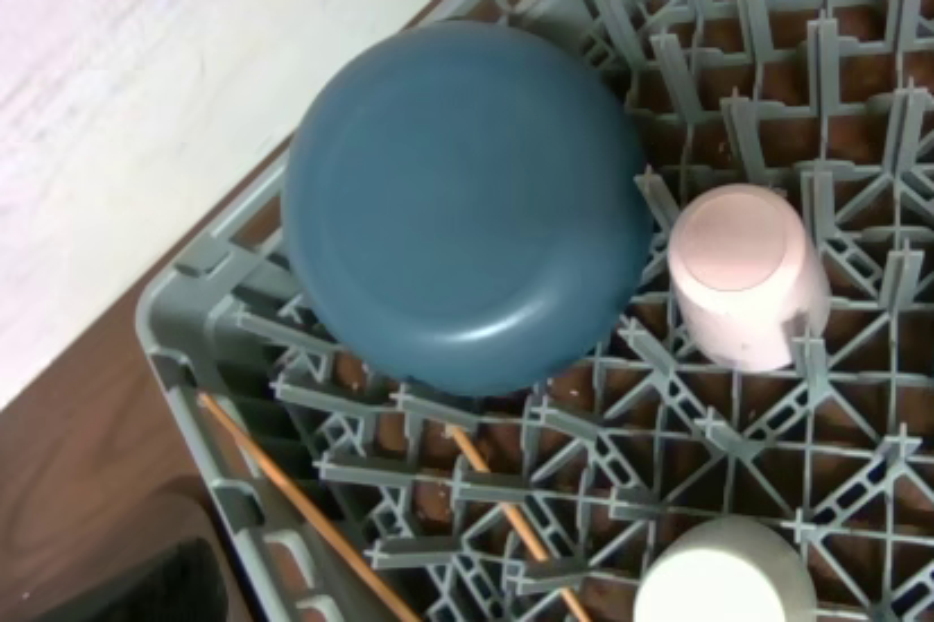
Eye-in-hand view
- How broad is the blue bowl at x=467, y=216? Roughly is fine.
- Probably around 0.18 m.
